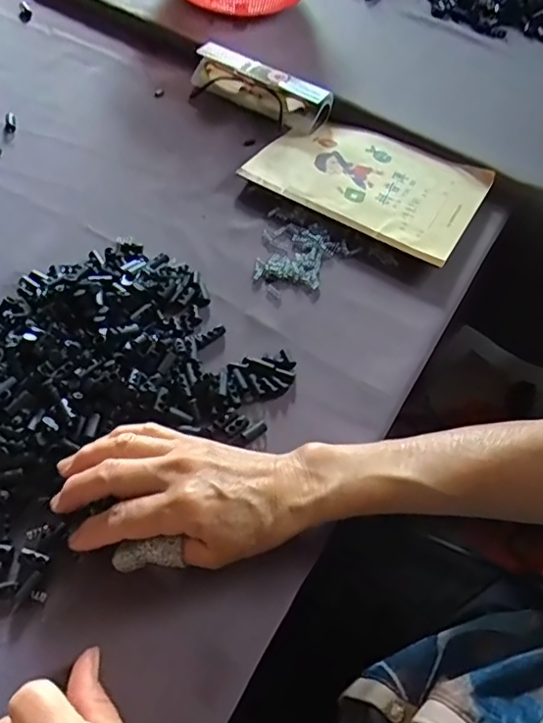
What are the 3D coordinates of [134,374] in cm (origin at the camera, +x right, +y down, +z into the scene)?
(-9.7, 0.9, 39.5)

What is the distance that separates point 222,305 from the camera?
45.6 centimetres

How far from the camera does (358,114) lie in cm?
58.9

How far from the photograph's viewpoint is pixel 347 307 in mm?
472

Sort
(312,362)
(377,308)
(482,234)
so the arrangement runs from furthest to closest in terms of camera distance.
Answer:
(482,234) > (377,308) > (312,362)

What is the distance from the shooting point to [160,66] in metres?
0.65

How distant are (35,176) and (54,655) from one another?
414 mm

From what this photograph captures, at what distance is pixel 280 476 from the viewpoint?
32.6 cm

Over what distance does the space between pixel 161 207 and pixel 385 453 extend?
311mm

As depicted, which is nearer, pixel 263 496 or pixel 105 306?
pixel 263 496

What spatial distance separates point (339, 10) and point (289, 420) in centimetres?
64.1

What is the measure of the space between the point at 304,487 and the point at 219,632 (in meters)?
0.10

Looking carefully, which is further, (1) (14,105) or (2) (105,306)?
(1) (14,105)

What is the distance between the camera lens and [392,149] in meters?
0.57

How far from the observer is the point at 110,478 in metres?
0.31

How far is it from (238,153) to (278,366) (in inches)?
10.10

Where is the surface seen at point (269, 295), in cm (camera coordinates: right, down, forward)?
(-0.2, -5.5, 46.3)

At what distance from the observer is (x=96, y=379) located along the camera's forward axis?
0.38m

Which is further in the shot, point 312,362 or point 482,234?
point 482,234

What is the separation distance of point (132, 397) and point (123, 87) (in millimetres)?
391

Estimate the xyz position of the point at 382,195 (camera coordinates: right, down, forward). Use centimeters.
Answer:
(10.6, -15.8, 52.9)

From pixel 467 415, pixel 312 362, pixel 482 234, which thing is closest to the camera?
pixel 312 362

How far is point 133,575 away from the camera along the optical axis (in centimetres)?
33.0
